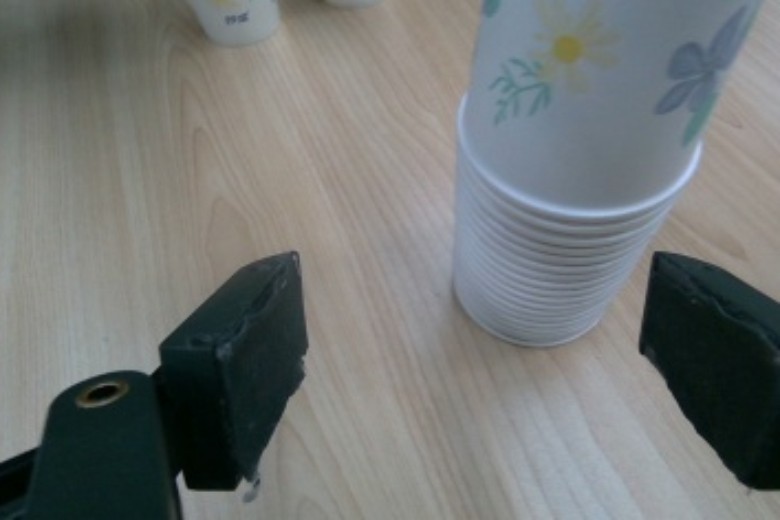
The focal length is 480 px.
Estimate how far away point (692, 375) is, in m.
0.08
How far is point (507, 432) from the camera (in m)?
0.19
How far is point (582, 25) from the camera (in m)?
0.09
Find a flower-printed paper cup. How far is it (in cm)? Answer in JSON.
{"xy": [236, 14], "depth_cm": 31.4}
